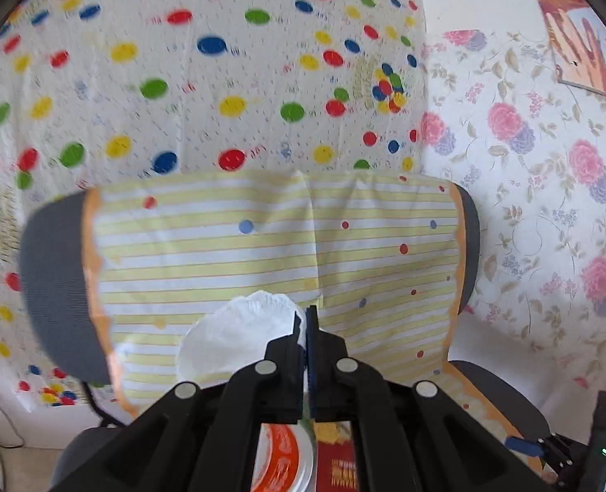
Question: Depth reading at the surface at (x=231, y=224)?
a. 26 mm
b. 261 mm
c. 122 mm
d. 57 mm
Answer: b

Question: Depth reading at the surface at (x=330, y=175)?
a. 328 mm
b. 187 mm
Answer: a

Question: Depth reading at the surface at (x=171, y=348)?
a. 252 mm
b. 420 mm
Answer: a

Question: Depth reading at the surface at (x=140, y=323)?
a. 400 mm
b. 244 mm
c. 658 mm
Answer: b

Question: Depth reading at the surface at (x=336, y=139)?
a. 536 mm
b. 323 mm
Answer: a

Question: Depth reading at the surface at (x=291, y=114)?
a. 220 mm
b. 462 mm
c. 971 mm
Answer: b

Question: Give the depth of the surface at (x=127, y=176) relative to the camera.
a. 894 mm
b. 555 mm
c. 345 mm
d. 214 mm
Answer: c

